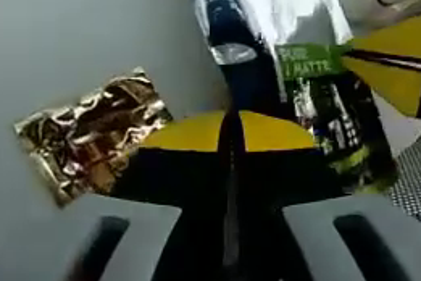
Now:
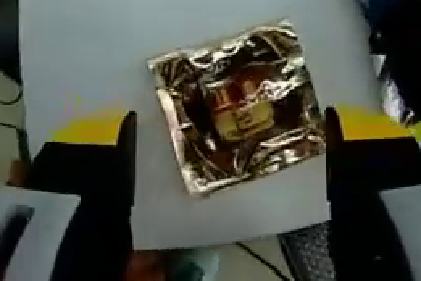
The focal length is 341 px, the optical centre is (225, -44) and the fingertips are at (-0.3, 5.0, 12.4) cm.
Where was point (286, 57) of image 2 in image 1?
[145, 103]
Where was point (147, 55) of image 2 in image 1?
[13, 120]
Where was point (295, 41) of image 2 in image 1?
[150, 86]
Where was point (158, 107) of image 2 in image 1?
[33, 170]
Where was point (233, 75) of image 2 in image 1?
[97, 128]
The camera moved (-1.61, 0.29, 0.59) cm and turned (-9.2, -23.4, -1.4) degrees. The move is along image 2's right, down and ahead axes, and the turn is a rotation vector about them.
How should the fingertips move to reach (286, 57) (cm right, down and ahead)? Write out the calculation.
Match in image 1: (145, 103)
Lens distortion: too large to triangulate
Estimated depth: about 14.0 cm
Right of the camera: about 2.6 cm
Down from the camera: about 4.3 cm
Offset = (right, down, depth) - fingertips = (2.6, 4.3, 14.0) - (-0.3, 5.0, 12.4) = (2.9, -0.7, 1.6) cm
Between the fingers? no
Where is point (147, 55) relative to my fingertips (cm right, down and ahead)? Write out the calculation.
Match in image 1: (13, 120)
Lens distortion: too large to triangulate
Estimated depth: about 13.7 cm
Right of the camera: about -3.3 cm
Down from the camera: about 4.2 cm
Offset = (right, down, depth) - fingertips = (-3.3, 4.2, 13.7) - (-0.3, 5.0, 12.4) = (-3.0, -0.8, 1.3) cm
Between the fingers? maybe
